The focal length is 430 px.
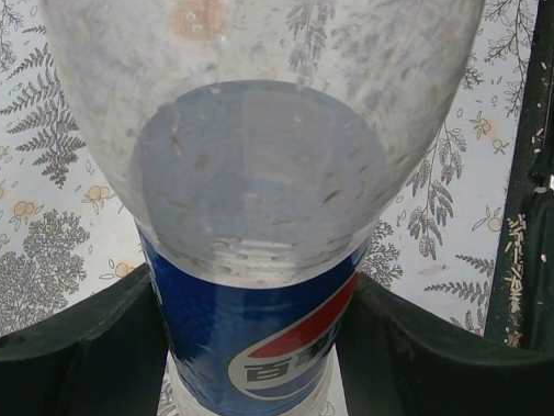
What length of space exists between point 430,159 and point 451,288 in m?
0.08

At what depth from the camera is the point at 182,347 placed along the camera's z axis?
11.0cm

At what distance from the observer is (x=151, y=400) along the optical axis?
11.4 cm

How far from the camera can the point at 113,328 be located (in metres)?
0.08

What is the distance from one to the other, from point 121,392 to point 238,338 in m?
0.03

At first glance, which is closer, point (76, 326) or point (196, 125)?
point (196, 125)

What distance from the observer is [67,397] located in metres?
0.06

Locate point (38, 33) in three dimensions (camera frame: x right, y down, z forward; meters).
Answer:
(-0.196, -0.144, 0.343)

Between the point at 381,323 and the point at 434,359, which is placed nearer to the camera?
the point at 434,359

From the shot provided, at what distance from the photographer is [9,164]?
318mm

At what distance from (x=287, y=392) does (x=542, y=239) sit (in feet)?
0.73

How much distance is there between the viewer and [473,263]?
264 millimetres

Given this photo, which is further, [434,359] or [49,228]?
[49,228]

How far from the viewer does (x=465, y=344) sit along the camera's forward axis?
0.247 ft

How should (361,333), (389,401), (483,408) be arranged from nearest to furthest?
(483,408), (389,401), (361,333)

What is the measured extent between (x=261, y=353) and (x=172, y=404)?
0.662 ft

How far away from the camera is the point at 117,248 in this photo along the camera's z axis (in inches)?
11.52

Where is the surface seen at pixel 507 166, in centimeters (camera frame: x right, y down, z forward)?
(14.4, -2.6, 27.5)

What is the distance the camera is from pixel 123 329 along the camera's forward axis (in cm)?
9.1

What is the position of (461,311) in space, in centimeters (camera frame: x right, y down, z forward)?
(10.9, 6.1, 25.9)

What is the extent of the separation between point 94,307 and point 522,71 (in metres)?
0.30

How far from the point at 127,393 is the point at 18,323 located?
0.25 meters

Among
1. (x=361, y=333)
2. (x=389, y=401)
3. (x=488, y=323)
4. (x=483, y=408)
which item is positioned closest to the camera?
(x=483, y=408)
